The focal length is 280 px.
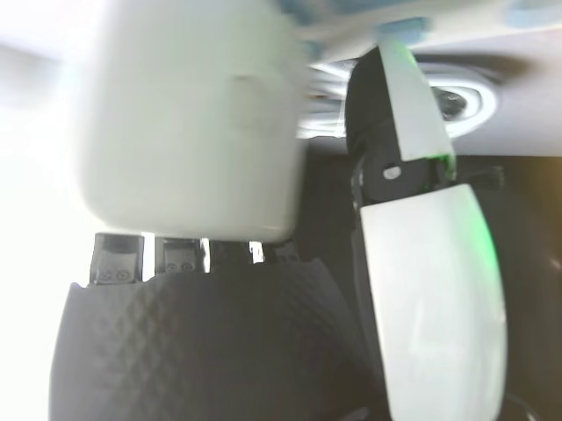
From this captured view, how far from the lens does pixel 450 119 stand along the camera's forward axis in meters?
0.192

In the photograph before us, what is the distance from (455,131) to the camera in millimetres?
193

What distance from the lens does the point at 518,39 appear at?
14.7 centimetres
